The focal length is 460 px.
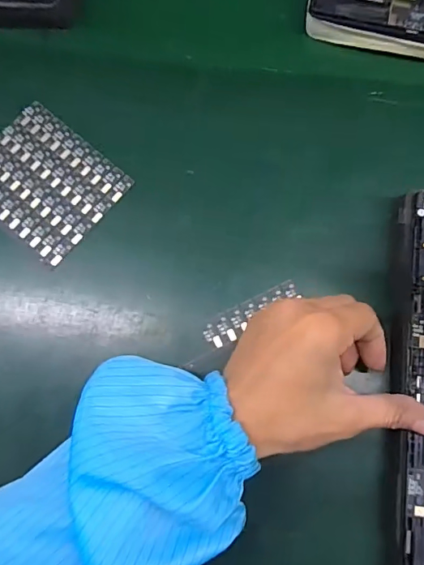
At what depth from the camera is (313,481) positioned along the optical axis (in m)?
0.29

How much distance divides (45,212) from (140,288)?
0.09m

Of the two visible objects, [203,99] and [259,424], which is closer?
[259,424]

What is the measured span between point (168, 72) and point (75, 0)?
0.10 m

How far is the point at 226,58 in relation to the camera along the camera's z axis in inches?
14.30

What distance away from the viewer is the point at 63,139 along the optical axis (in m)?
0.34

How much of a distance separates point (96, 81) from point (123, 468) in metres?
0.28

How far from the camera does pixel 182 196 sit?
329mm

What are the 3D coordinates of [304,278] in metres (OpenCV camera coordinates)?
(0.068, -0.003, 0.322)

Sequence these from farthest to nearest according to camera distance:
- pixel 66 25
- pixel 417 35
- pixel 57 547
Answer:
1. pixel 66 25
2. pixel 417 35
3. pixel 57 547

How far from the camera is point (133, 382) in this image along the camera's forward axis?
255 mm

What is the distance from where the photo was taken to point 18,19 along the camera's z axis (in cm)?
36.0

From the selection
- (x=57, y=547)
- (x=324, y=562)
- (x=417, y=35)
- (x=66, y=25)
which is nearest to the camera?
(x=57, y=547)

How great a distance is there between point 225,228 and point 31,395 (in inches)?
6.75

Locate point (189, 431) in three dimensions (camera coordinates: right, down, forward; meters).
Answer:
(-0.010, 0.078, 0.244)

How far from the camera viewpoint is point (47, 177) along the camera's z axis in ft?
1.11

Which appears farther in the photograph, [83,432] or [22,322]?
[22,322]

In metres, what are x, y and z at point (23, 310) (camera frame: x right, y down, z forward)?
(-0.123, 0.018, 0.322)

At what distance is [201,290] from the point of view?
1.052 feet

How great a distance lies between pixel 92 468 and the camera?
0.741 feet

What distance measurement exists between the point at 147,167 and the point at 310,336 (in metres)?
0.17

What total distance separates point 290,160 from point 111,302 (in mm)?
164

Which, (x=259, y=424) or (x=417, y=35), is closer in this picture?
(x=259, y=424)
